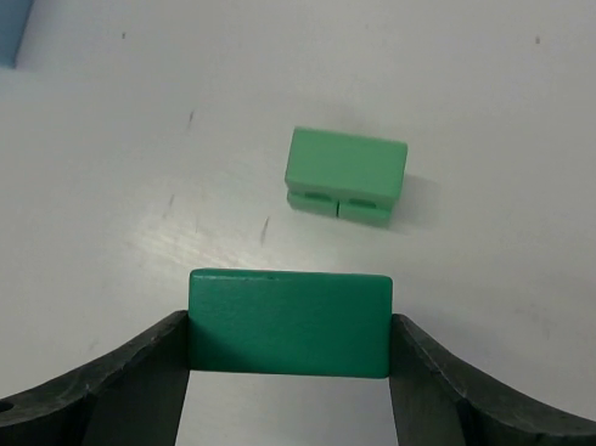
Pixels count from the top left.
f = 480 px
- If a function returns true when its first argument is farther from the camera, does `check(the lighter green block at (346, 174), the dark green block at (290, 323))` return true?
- yes
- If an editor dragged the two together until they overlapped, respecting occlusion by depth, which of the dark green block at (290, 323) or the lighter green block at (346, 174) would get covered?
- the lighter green block
